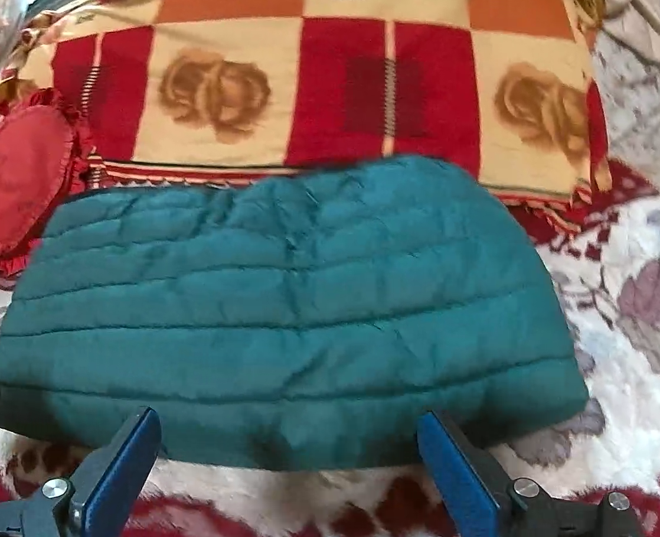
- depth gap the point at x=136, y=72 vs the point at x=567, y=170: 7.3 centimeters
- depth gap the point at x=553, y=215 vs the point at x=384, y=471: 24.7 centimeters
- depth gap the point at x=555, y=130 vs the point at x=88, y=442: 26.8 centimeters
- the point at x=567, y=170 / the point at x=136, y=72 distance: 71.6 centimeters
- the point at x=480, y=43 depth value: 46.4 centimeters
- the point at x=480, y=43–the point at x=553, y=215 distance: 28.7 centimeters
